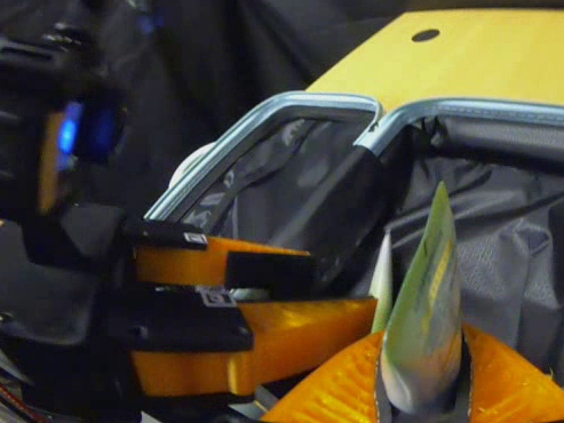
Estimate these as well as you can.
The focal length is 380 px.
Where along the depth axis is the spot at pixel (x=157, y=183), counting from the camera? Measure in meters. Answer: 1.067 m
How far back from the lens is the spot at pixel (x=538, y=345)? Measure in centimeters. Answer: 19.8 cm
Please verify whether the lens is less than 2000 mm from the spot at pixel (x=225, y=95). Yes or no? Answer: yes
